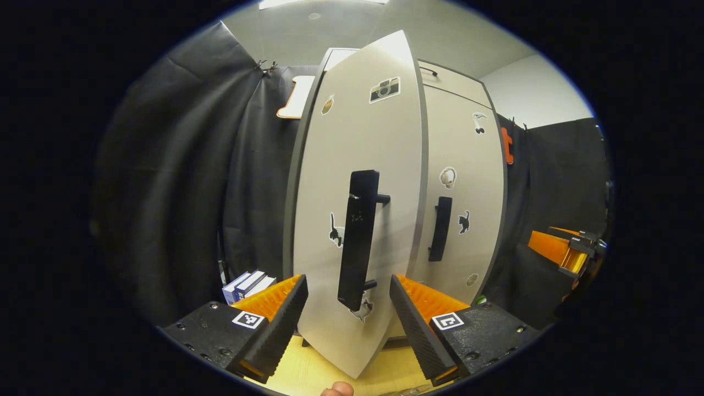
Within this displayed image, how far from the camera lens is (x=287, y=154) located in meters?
0.656

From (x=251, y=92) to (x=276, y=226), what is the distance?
741 millimetres

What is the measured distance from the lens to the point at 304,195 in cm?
28.7

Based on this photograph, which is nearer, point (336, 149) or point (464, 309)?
point (464, 309)

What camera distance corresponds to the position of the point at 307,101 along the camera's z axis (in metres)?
0.319

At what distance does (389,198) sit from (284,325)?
141 mm

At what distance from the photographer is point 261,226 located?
2.100ft

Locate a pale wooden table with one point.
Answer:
(324,363)

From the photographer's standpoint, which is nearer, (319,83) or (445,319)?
(445,319)

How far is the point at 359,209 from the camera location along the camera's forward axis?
0.474 ft

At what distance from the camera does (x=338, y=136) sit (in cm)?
23.4

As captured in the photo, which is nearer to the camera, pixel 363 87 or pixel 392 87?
pixel 392 87

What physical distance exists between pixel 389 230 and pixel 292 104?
2.474 ft

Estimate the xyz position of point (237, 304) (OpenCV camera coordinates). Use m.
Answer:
(-0.072, 0.075, 0.075)

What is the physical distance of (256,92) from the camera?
0.625 meters

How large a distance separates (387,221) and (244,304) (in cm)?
13.9

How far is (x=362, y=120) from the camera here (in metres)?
0.200

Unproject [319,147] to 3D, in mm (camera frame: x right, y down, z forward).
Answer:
(-51, -97, 269)
